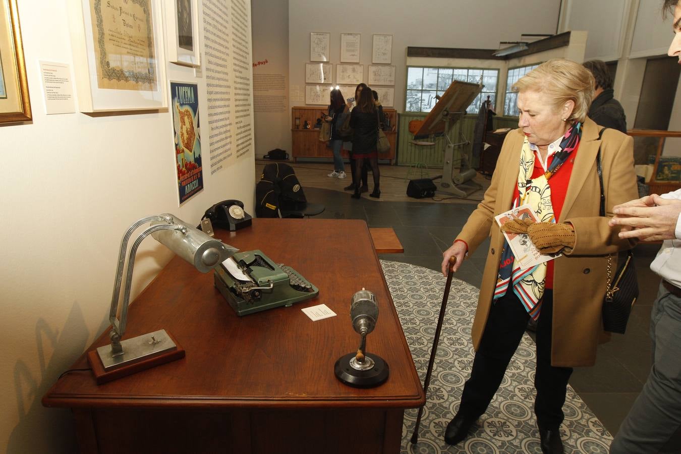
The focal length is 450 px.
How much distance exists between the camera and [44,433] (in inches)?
47.3

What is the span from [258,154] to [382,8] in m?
4.47

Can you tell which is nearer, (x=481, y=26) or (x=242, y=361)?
(x=242, y=361)

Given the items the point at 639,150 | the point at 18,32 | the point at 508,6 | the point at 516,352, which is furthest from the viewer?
the point at 508,6

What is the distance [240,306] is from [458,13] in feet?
34.4

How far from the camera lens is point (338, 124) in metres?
7.96

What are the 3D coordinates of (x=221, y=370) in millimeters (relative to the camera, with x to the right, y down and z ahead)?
(-315, 379, 1181)

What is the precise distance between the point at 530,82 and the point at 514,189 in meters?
0.39

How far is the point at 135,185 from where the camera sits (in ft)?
5.34

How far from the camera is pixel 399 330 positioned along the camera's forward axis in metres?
1.42

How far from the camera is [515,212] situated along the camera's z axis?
1656 millimetres

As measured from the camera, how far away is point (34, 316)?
1118 mm

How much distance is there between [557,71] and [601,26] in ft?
25.6

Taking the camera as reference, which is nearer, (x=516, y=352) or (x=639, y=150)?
(x=516, y=352)

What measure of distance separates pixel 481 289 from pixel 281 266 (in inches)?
33.4

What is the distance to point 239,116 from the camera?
3.39 m

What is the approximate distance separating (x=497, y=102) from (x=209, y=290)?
1046cm

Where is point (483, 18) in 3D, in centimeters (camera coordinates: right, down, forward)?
(324, -471, 1012)

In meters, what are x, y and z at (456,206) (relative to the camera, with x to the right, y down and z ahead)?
(1.76, -0.32, 6.79)

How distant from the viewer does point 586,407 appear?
7.62ft

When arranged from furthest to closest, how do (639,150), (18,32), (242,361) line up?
1. (639,150)
2. (242,361)
3. (18,32)

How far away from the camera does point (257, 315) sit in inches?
58.3

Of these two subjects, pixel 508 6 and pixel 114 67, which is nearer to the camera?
pixel 114 67
